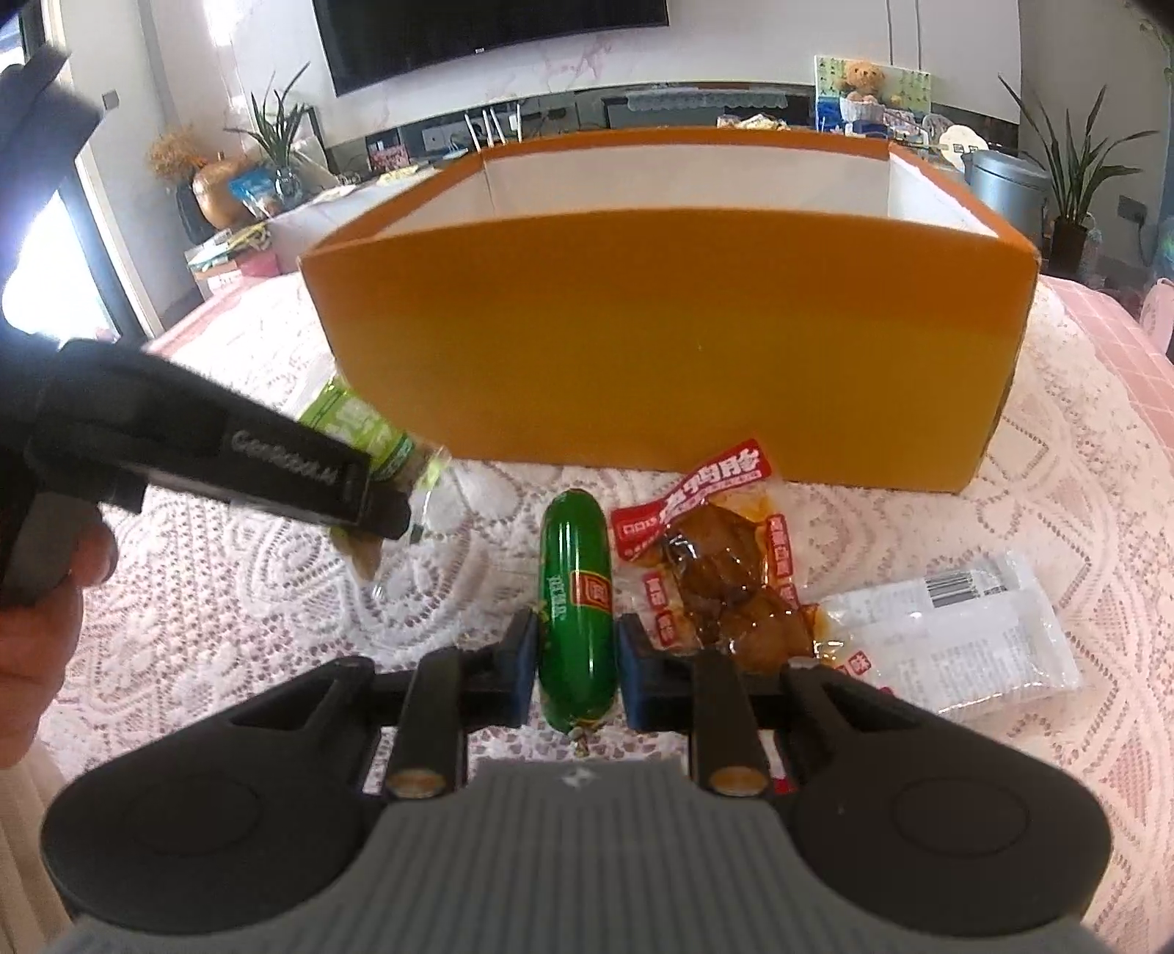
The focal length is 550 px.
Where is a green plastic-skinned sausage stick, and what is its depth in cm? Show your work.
Location: (577, 671)
Endpoints: (541, 612), (611, 608)
Apparent size = sqrt((611 - 541)**2 + (612 - 608)**2) = 70 px
Actual size ~ 1.6 cm
Depth = focal length * actual size / apparent size = 550 * 1.6 / 70 = 12.6 cm
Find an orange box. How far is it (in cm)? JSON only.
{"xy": [654, 299], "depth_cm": 17.7}
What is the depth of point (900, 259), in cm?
14.1
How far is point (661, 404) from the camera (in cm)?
20.9
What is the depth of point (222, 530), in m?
0.255
